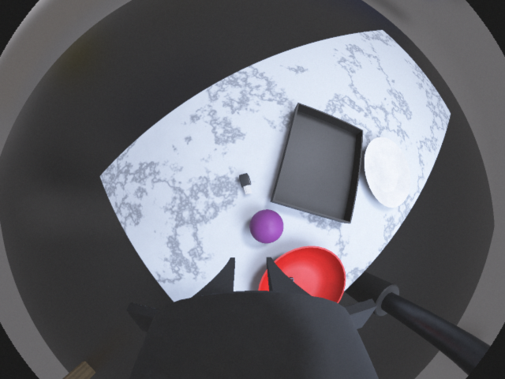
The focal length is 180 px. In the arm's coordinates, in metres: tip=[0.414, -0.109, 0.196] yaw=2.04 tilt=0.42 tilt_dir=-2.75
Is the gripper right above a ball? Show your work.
Ball: pixel (266, 226)
Going straight down, the gripper lands at: (246, 229)
Offset right in the picture ≈ 0.028 m
Offset up in the picture ≈ 0.009 m
Picture right, in the arm's axes = (cos(yaw), sin(yaw)) = (cos(2.04), sin(2.04)) = (-0.452, 0.892)
Picture up, in the arm's axes = (-sin(yaw), cos(yaw)) = (-0.892, -0.452)
Move = offset right · picture right + offset up · picture up = 0.028 · (-0.452, 0.892) + 0.009 · (-0.892, -0.452) = (-0.021, 0.021) m
Target = tip + move = (0.414, -0.109) + (-0.021, 0.021) = (0.393, -0.088) m
Distance to move = √((-0.021)² + 0.021²) = 0.030 m
Lined up (within 0.02 m)? 0.030 ≥ 0.02, so no
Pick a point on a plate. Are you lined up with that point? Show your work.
Plate: pixel (387, 172)
Going straight down, the gripper lands at: (246, 229)
Offset right in the picture ≈ 0.333 m
Offset up in the picture ≈ 0.109 m
Picture right, in the arm's axes = (cos(yaw), sin(yaw)) = (cos(2.04), sin(2.04)) = (-0.452, 0.892)
Picture up, in the arm's axes = (-sin(yaw), cos(yaw)) = (-0.892, -0.452)
Move = offset right · picture right + offset up · picture up = 0.333 · (-0.452, 0.892) + 0.109 · (-0.892, -0.452) = (-0.248, 0.248) m
Target = tip + move = (0.414, -0.109) + (-0.248, 0.248) = (0.166, 0.139) m
Distance to move = √((-0.248)² + 0.248²) = 0.351 m
Lined up (within 0.02 m)? 0.351 ≥ 0.02, so no
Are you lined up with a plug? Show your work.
Plug: pixel (245, 183)
Going straight down, the gripper lands at: (246, 229)
Offset right in the picture ≈ -0.001 m
Offset up in the picture ≈ 0.080 m
Picture right, in the arm's axes = (cos(yaw), sin(yaw)) = (cos(2.04), sin(2.04)) = (-0.452, 0.892)
Picture up, in the arm's axes = (-sin(yaw), cos(yaw)) = (-0.892, -0.452)
Move = offset right · picture right + offset up · picture up = -0.001 · (-0.452, 0.892) + 0.080 · (-0.892, -0.452) = (-0.071, -0.037) m
Target = tip + move = (0.414, -0.109) + (-0.071, -0.037) = (0.343, -0.146) m
Distance to move = √((-0.071)² + (-0.037)²) = 0.080 m
Lined up (within 0.02 m)? 0.080 ≥ 0.02, so no
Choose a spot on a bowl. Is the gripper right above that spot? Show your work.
Bowl: pixel (312, 272)
Going straight down, the gripper lands at: (246, 229)
Offset right in the picture ≈ 0.126 m
Offset up in the picture ≈ -0.091 m
Picture right, in the arm's axes = (cos(yaw), sin(yaw)) = (cos(2.04), sin(2.04)) = (-0.452, 0.892)
Picture up, in the arm's axes = (-sin(yaw), cos(yaw)) = (-0.892, -0.452)
Move = offset right · picture right + offset up · picture up = 0.126 · (-0.452, 0.892) + (-0.091) · (-0.892, -0.452) = (0.024, 0.154) m
Target = tip + move = (0.414, -0.109) + (0.024, 0.154) = (0.438, 0.045) m
Distance to move = √(0.024² + 0.154²) = 0.156 m
Lined up (within 0.02 m)? 0.156 ≥ 0.02, so no
